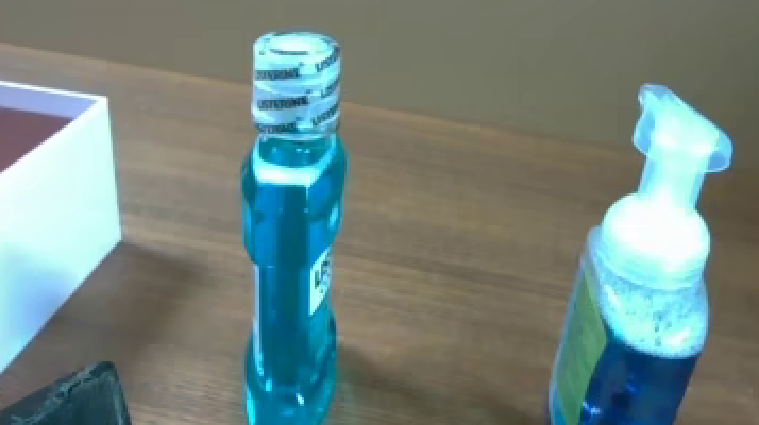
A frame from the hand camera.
[request] Suppose you drive the end effector forward by 6 centimeters. Would you still come up short of the bottle near (294, 179)?
A: Yes B: No
[reply] A
[request] right of the claw: the bottle near (294, 179)?
A: Yes B: No
[reply] B
